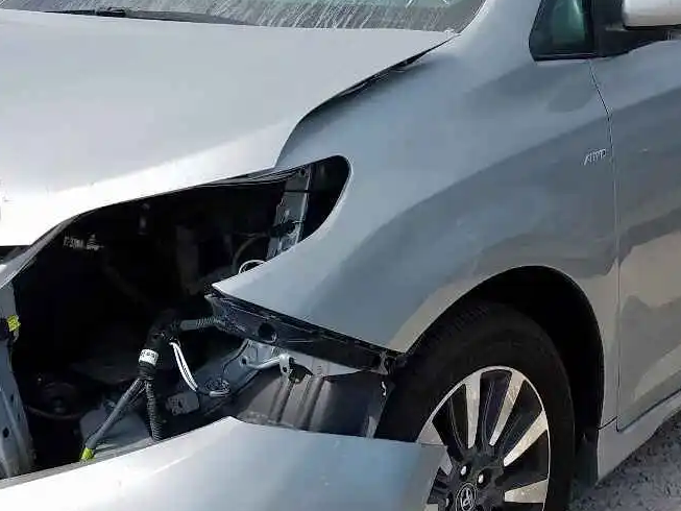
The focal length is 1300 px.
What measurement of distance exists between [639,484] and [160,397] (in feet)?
6.31

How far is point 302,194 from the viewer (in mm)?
2241

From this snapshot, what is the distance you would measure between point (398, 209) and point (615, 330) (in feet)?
2.74

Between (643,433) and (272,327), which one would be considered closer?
(272,327)

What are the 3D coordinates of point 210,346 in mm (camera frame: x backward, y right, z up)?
(-2278, -229, -159)

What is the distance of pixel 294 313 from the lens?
2.11 m

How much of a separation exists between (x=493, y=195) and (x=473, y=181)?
6cm

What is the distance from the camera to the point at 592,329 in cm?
284

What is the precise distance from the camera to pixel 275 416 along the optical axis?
2.14 meters

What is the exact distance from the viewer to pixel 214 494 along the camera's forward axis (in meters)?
2.02

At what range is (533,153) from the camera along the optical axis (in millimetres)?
2592

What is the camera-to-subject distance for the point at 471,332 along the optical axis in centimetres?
246

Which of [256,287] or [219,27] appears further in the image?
[219,27]

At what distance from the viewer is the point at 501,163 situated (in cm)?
251

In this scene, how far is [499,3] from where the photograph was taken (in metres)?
2.65

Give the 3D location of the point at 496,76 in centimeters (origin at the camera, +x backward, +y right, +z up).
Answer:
(-258, 31, 36)

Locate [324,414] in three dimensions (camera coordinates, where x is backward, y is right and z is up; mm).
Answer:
(-2170, -26, -263)

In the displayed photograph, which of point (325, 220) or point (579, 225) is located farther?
point (579, 225)

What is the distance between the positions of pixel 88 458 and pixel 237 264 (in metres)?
0.43

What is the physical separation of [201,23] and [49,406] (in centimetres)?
94

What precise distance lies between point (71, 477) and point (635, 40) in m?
1.61
